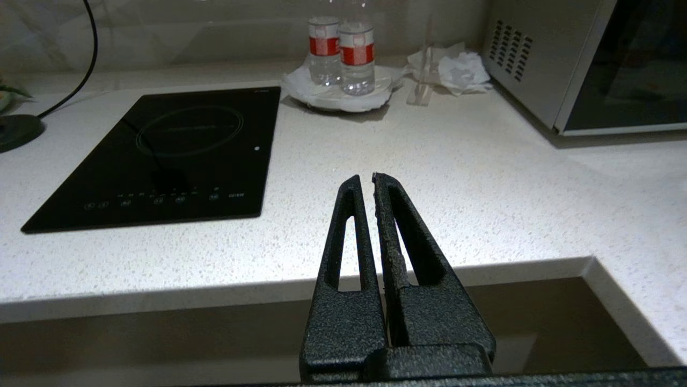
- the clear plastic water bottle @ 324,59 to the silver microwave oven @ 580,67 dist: 43.5cm
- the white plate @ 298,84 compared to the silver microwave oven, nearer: the silver microwave oven
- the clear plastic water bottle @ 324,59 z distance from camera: 68.3cm
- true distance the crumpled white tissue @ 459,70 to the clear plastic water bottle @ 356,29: 26.4cm
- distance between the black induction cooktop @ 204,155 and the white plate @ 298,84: 24.4cm
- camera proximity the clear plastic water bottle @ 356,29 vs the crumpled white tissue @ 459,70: the clear plastic water bottle
